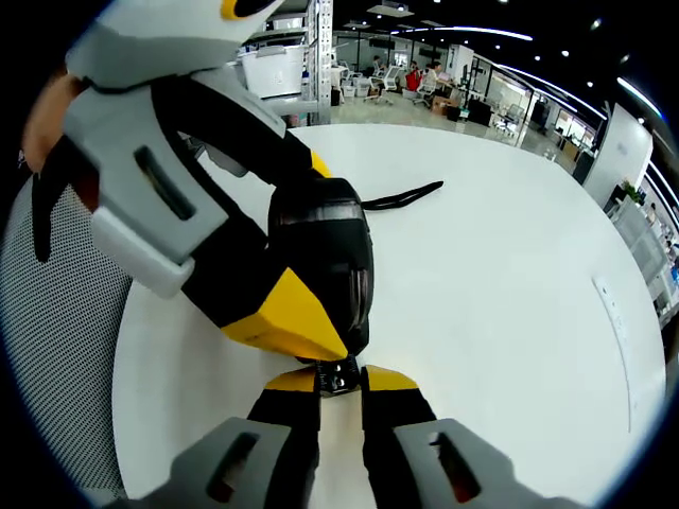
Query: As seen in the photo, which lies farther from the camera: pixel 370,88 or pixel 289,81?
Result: Pixel 370,88.
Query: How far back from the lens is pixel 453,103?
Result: Approximately 3.12 m.
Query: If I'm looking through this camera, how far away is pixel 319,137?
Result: Approximately 0.35 m.
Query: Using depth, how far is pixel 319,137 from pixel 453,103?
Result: Approximately 4.52 m.
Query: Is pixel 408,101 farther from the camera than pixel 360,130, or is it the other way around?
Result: Pixel 408,101.
